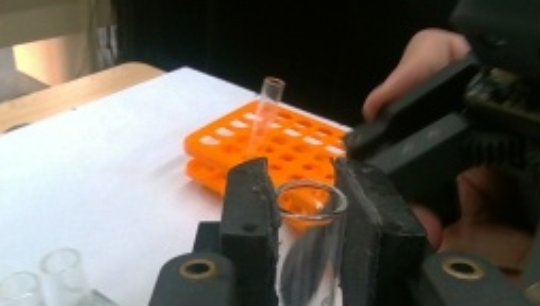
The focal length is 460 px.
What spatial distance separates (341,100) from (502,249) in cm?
105.0

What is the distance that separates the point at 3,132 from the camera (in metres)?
0.500

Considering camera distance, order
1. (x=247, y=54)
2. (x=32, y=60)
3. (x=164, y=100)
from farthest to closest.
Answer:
(x=32, y=60)
(x=247, y=54)
(x=164, y=100)

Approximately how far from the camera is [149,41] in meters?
1.473

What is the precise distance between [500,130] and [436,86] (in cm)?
3.0

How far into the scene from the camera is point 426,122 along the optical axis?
168mm

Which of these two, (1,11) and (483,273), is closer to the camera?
(483,273)

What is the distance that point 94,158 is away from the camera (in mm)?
444

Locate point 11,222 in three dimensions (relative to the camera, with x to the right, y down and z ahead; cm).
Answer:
(-20.3, 5.4, 35.1)

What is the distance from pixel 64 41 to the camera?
6.028ft

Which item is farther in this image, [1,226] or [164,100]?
[164,100]

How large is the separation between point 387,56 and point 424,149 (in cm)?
100.0

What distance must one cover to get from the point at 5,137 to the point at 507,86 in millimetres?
459

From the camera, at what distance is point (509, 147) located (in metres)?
0.145

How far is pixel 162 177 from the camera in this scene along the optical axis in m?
0.431

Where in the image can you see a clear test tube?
(305, 287)

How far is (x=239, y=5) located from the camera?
133.8 centimetres

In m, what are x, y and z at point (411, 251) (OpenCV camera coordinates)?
(0.024, 0.017, 0.078)
